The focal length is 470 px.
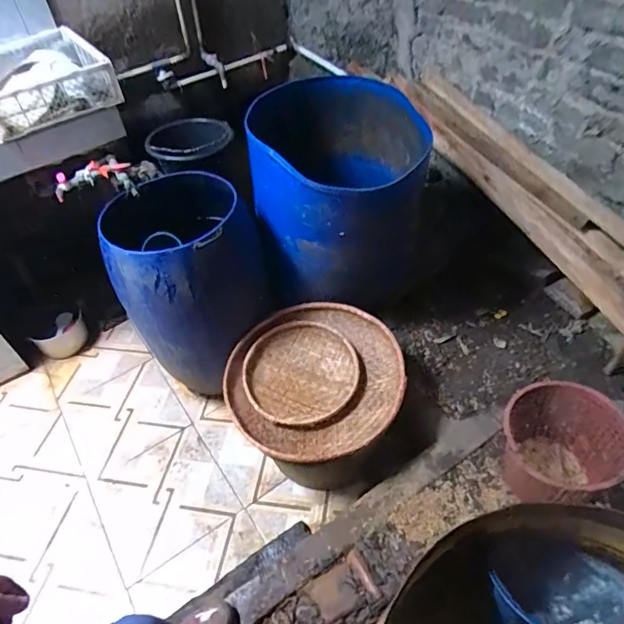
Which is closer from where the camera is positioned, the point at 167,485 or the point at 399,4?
the point at 167,485

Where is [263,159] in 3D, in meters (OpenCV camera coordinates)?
(-0.145, -0.453, 1.397)

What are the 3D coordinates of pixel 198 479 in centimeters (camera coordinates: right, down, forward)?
(-39.4, 58.2, 159.4)

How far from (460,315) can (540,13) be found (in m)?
0.98

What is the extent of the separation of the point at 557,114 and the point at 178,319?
54.94 inches

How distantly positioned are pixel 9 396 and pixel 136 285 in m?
1.01

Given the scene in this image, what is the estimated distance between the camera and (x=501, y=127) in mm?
1745

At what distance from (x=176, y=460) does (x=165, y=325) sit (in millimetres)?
506

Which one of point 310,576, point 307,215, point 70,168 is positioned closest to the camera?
point 310,576

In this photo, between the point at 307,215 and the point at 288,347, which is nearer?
the point at 307,215

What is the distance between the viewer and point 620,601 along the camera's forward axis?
2.358 ft

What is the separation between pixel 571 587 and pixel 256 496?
3.249ft

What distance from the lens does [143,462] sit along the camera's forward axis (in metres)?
1.66

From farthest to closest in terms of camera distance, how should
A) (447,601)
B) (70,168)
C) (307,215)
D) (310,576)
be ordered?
(70,168)
(307,215)
(310,576)
(447,601)

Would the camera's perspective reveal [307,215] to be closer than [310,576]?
No

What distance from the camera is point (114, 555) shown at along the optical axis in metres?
1.44

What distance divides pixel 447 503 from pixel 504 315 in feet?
2.52

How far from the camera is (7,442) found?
67.97 inches

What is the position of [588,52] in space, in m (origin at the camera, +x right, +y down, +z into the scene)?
(0.791, -0.742, 1.370)

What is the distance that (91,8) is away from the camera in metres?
1.80

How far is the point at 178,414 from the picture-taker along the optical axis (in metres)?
1.78

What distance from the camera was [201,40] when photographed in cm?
228.0

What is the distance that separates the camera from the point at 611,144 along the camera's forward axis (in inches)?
57.18
